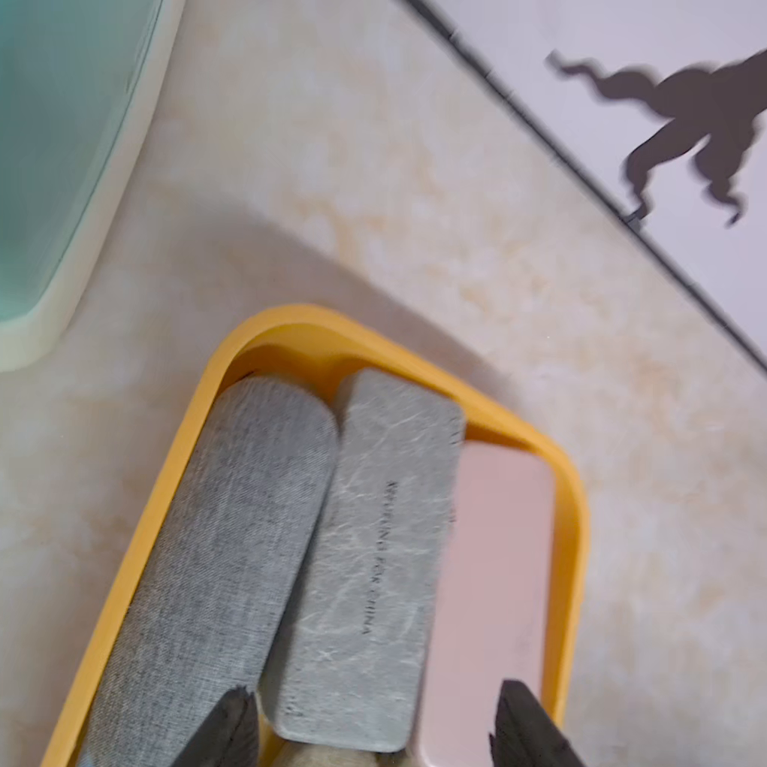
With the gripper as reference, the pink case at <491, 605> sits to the right.
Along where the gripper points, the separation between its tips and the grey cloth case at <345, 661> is 9.3 centimeters.
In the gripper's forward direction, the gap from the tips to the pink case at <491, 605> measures 13.7 centimeters.
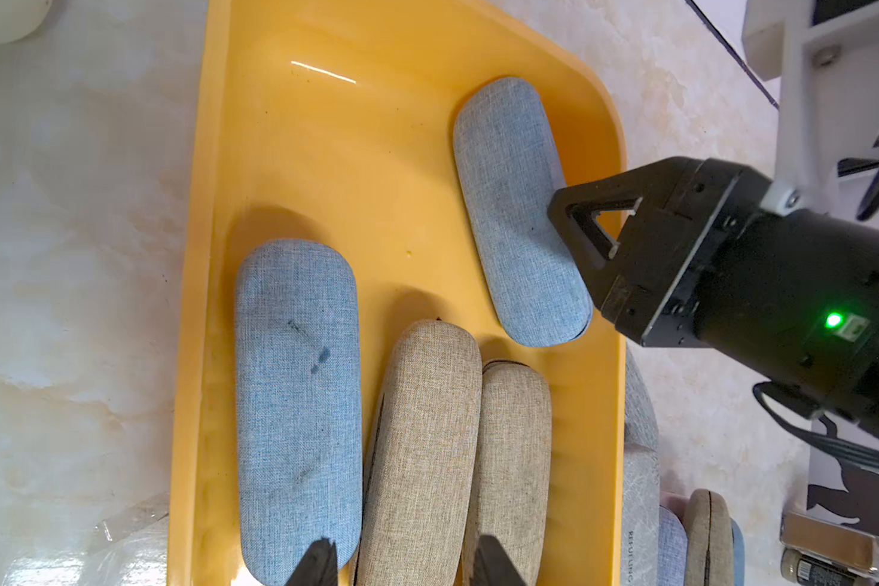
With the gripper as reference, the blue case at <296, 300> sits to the left.
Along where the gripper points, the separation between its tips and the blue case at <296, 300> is 11.2 centimeters.
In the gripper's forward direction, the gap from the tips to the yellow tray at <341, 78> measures 21.1 centimeters.
